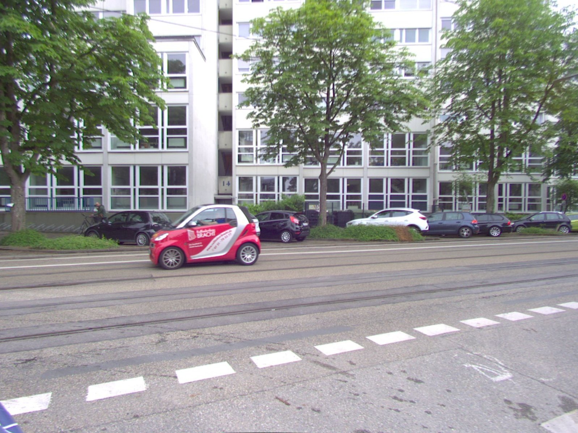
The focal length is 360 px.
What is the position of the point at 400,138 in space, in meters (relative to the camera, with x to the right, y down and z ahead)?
(10.09, -6.96, 33.64)

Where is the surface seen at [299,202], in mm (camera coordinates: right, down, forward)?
(681, -876, 24159)

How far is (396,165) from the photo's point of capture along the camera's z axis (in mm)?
32737

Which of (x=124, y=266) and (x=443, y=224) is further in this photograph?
(x=443, y=224)

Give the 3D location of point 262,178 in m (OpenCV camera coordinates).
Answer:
(-2.19, -3.07, 29.42)

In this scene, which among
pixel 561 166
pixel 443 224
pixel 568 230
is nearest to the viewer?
pixel 443 224

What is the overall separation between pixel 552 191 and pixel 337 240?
114 feet

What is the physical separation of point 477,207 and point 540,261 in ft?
87.0

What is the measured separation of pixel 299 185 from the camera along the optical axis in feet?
95.9

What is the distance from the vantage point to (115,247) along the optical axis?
1231cm

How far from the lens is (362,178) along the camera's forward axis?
31.0m

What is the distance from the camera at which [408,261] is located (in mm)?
10414

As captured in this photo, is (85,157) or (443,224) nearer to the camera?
(443,224)

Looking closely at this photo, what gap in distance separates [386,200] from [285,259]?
2338 cm

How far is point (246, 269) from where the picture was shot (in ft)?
28.0

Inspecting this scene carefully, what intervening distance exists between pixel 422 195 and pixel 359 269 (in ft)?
79.8

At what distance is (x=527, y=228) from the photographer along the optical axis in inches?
963

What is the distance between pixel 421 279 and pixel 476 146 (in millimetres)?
21486

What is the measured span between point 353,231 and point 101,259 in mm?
11598

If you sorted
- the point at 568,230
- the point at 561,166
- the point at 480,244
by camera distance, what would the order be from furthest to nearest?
the point at 561,166, the point at 568,230, the point at 480,244

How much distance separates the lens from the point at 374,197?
3104 cm

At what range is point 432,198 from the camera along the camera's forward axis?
31.0 m

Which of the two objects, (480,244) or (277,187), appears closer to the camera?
(480,244)
